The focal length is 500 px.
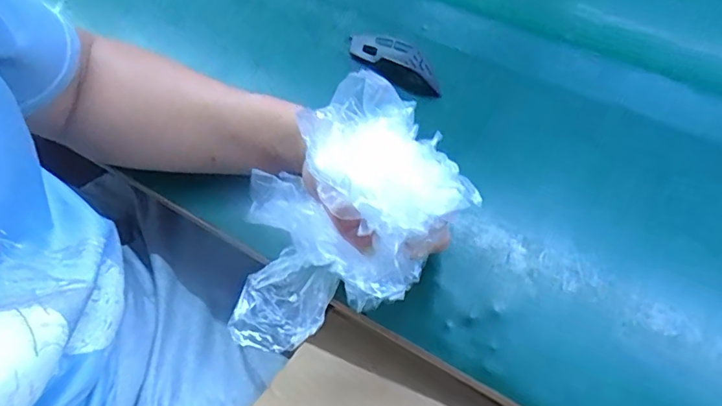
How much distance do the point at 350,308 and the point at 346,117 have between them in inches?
5.45

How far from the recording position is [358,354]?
0.405 metres

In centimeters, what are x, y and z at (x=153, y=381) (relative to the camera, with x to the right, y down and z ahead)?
(-17.4, 14.9, 42.2)

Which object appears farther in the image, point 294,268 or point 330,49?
point 330,49

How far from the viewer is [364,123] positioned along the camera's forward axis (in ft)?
1.010

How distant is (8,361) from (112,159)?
0.204 meters

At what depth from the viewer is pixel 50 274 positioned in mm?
337

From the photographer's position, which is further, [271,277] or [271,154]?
[271,154]

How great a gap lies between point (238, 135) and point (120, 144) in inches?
4.23

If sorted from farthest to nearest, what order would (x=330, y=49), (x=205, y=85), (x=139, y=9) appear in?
(x=139, y=9), (x=330, y=49), (x=205, y=85)

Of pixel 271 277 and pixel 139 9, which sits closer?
pixel 271 277

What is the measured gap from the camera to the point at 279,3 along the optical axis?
21.11 inches

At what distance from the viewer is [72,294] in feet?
1.072

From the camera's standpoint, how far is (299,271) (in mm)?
356

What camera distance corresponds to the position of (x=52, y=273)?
33.8 cm

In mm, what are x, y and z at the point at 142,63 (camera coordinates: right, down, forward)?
(-178, -113, 410)

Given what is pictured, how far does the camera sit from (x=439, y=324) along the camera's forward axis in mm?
355

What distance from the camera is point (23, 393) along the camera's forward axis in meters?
0.262

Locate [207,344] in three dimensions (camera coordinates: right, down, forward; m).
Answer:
(-0.141, 0.130, 0.462)

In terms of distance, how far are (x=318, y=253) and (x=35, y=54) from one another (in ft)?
0.769

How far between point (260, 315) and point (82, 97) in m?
0.238

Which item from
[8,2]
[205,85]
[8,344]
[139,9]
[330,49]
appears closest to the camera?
[8,344]

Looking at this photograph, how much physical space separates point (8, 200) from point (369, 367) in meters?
0.275
